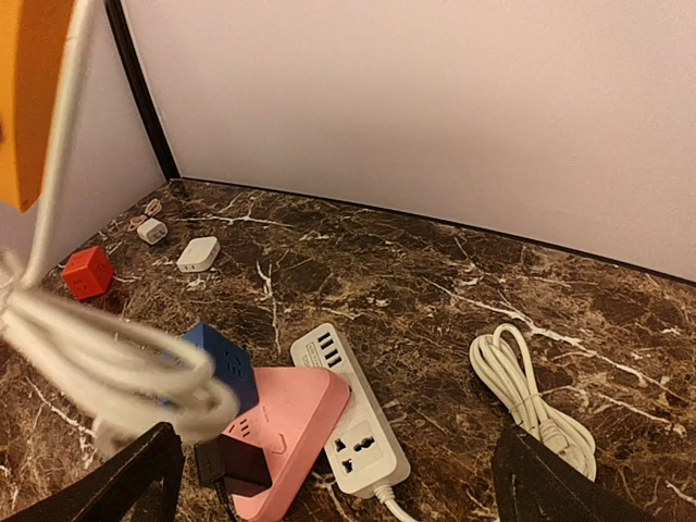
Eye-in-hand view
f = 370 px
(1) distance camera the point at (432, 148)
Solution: 490 millimetres
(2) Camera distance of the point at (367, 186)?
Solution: 592 millimetres
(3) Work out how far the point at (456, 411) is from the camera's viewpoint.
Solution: 297 millimetres
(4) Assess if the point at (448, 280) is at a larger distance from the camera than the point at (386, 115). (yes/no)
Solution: no
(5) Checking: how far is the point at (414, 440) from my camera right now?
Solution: 283 millimetres
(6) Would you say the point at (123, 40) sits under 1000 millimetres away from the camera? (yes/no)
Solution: yes
